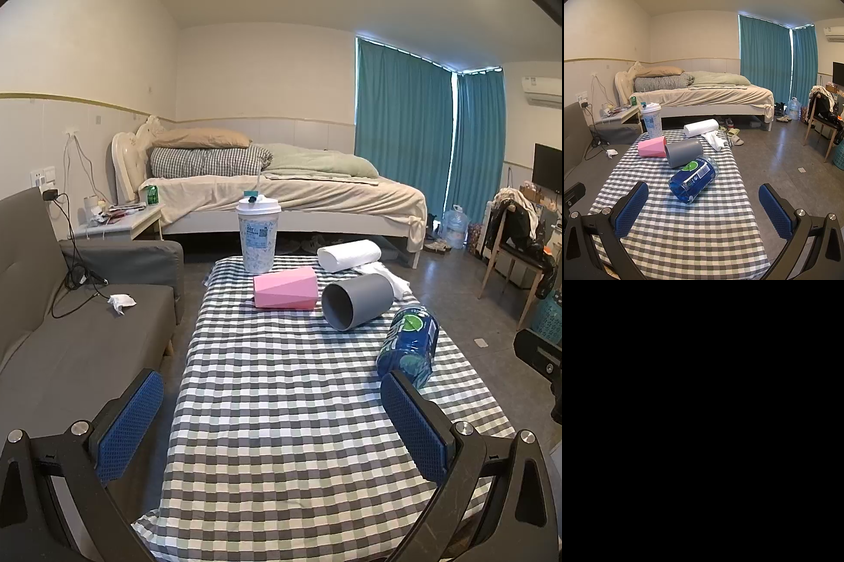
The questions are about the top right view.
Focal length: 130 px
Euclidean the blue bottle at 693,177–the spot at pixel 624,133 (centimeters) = 91
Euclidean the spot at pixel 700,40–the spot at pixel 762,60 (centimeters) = 159
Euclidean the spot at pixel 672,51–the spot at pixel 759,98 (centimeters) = 231
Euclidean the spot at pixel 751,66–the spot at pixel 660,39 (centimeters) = 228
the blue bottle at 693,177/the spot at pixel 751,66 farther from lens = spot at pixel 751,66
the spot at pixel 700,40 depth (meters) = 2.46
